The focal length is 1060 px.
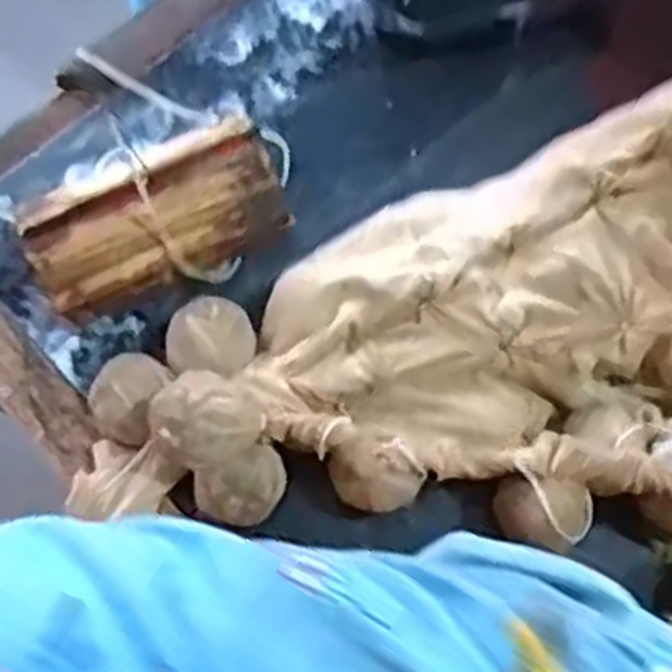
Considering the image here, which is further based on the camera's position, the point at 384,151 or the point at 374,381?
the point at 384,151

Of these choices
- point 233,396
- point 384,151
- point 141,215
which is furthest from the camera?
point 384,151

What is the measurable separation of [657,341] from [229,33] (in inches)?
8.79

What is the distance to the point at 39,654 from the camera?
222 millimetres

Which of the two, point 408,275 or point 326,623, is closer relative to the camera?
point 326,623

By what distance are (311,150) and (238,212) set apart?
0.06 metres

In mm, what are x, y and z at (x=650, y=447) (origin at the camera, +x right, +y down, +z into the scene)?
(111, 39, 371)

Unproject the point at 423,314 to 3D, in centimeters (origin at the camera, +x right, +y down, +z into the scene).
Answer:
(3.1, -0.8, 37.7)

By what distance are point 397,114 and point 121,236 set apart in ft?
0.43

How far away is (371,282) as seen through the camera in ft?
1.25

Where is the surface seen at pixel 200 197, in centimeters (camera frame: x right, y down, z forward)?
(-5.0, -5.1, 39.6)

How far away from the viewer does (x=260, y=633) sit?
0.23 m

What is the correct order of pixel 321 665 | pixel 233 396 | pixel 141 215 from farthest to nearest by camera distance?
pixel 141 215 → pixel 233 396 → pixel 321 665

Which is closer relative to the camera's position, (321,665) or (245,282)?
(321,665)

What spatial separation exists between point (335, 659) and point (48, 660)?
2.35 inches

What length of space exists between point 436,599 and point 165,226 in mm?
203

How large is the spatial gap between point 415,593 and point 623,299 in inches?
6.87

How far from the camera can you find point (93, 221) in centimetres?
39.0

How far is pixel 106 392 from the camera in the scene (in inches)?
15.05

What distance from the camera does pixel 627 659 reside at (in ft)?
0.76

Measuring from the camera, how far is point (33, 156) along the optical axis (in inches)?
17.46

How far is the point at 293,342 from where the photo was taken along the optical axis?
385 mm

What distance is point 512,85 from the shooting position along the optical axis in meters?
0.47
